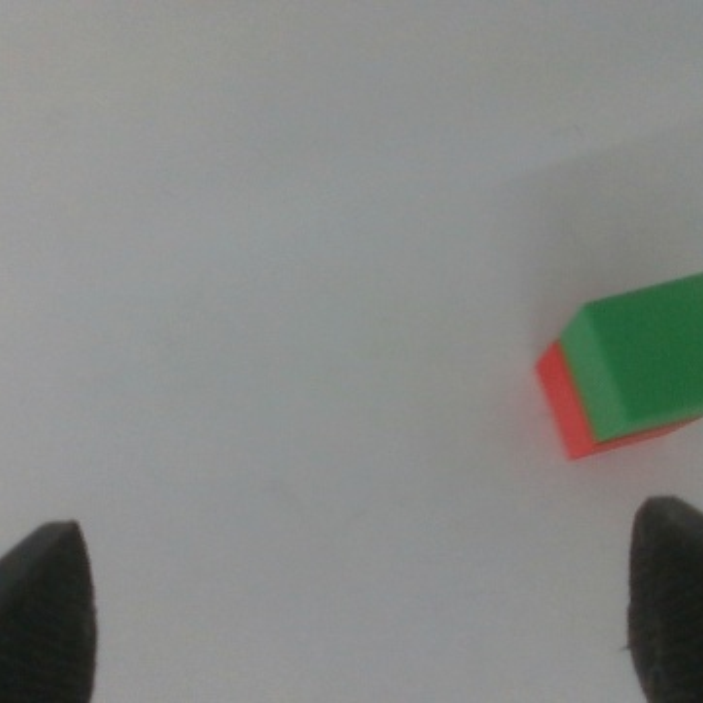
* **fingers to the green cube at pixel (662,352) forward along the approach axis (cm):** 18.9
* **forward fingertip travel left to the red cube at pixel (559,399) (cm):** 25.9
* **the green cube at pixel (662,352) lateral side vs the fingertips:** right
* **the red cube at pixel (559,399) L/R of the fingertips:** right
